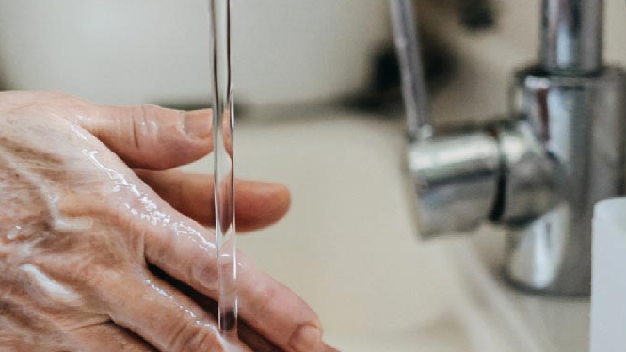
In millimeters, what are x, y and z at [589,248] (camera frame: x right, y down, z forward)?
(113, 30, 418)

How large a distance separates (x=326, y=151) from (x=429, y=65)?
169 millimetres

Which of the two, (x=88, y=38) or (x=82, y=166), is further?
(x=88, y=38)

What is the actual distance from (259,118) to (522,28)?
22cm

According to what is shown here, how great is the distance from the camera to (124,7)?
75cm

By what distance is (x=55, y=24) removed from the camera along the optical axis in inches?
29.7

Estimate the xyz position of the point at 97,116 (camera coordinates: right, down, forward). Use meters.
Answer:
(-0.08, -0.02, 0.37)

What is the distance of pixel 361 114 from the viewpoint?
0.82m

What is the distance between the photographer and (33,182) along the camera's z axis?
34 cm

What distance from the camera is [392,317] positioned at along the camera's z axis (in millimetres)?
554

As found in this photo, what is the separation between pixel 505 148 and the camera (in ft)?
1.38

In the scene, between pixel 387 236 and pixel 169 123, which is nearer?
pixel 169 123

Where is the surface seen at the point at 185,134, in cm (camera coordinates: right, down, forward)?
(-5, -2, 37)

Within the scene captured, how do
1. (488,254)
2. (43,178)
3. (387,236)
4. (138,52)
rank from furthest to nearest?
(138,52) > (387,236) > (488,254) > (43,178)

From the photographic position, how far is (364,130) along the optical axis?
30.2 inches

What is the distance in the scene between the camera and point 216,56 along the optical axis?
38 centimetres

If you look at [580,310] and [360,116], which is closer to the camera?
[580,310]

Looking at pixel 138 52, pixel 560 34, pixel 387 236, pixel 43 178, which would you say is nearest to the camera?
pixel 43 178

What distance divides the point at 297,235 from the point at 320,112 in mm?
218

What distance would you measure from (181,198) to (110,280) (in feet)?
0.22

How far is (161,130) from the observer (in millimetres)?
366

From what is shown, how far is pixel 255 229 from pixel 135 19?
38cm

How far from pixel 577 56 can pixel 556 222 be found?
0.07m
